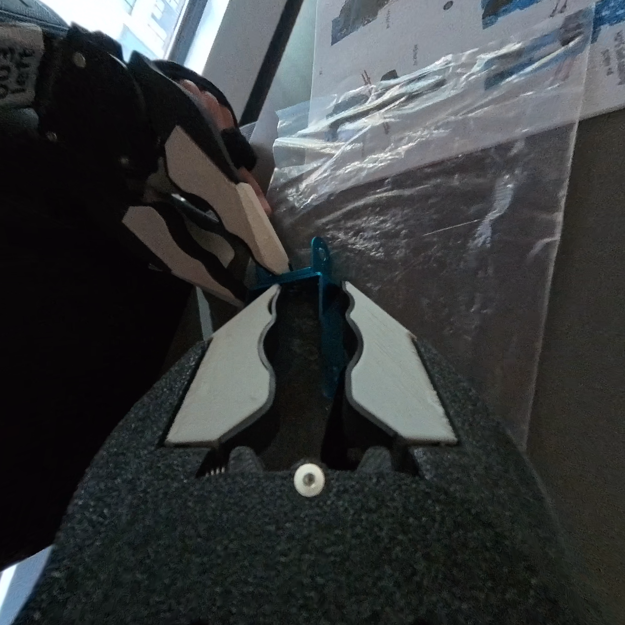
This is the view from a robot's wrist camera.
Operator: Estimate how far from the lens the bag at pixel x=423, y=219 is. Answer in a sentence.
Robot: I'd say 14.0 cm.
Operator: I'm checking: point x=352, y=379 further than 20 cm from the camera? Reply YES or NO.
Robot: NO
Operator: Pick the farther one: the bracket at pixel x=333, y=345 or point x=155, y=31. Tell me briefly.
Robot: Point x=155, y=31, I'd say.
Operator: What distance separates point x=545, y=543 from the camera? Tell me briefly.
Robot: 4.7 cm from the camera.
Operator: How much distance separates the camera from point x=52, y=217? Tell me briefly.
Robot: 18.1 cm from the camera.
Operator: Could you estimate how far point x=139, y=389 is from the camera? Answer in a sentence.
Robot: I'd say 23.8 cm.
